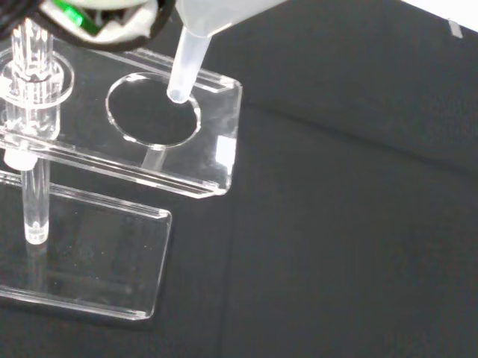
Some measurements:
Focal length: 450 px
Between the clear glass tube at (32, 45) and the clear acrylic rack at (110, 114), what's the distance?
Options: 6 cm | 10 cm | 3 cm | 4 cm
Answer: 4 cm
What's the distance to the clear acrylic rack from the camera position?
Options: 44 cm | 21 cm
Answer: 21 cm
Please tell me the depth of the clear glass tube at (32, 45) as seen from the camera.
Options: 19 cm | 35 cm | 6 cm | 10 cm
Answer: 19 cm
